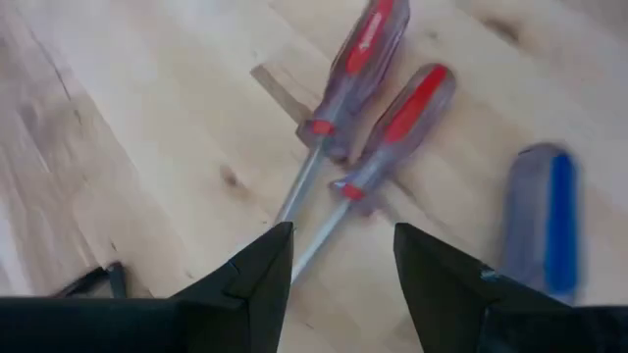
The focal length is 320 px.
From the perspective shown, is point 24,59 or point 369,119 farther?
point 24,59

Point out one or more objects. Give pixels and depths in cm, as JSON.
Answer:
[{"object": "blue screwdriver", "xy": [548, 218], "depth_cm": 13.0}]

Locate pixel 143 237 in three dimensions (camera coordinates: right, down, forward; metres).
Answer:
(-0.094, 0.033, 0.172)

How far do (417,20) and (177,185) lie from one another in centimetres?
18.1

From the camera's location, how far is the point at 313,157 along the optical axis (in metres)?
0.178

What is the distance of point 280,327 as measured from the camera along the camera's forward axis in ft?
0.280

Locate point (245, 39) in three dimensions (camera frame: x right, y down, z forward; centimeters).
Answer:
(-4.7, -9.2, 21.2)

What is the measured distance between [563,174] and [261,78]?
16.6cm

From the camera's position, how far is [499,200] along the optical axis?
160mm

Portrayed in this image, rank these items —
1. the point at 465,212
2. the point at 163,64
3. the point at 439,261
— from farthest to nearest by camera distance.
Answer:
the point at 163,64 > the point at 465,212 > the point at 439,261

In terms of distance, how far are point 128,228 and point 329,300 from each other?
0.117m

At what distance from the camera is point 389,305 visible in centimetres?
14.9

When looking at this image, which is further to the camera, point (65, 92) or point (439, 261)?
point (65, 92)

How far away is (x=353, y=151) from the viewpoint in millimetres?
177

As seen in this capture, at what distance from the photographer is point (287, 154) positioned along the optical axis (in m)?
0.180

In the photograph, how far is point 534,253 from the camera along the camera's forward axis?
0.128m

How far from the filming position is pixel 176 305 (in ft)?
0.114

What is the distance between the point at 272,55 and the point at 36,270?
0.601 ft
